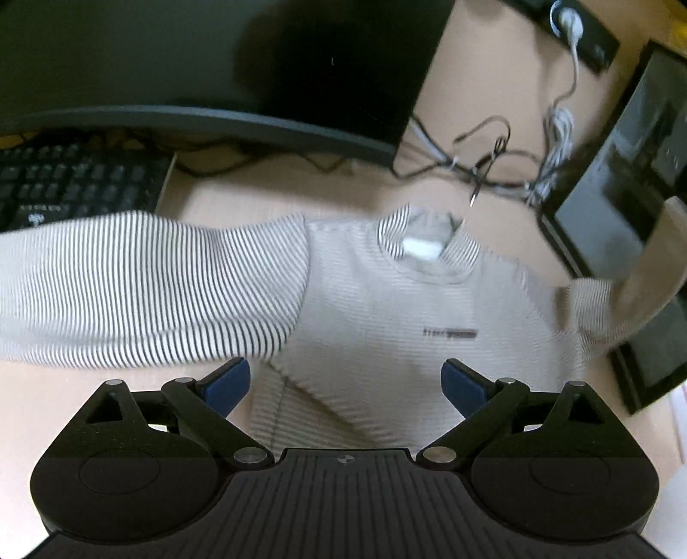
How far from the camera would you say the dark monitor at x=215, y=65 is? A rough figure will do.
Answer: 0.16 metres
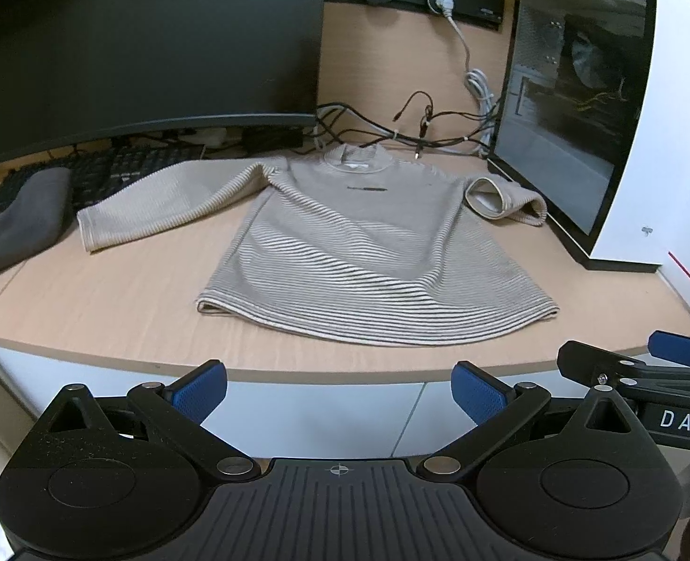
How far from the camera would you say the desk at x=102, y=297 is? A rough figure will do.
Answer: 0.28 metres
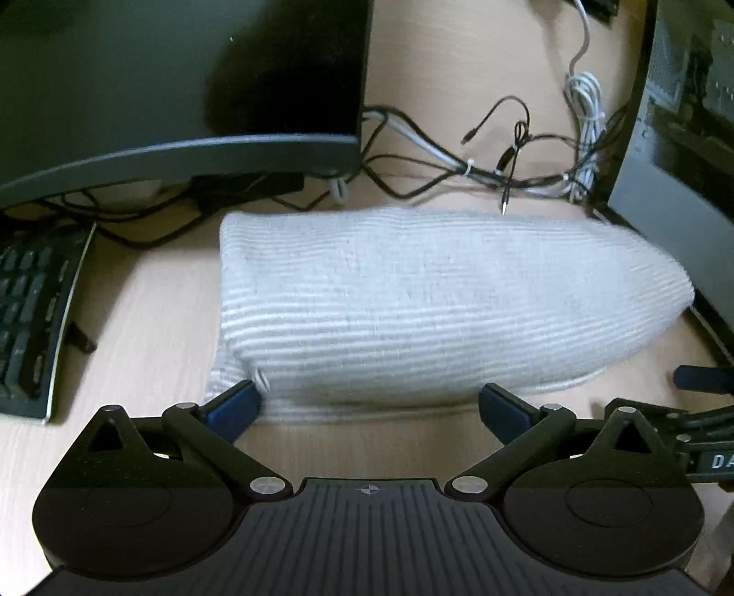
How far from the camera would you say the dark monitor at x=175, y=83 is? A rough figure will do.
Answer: 0.12 metres
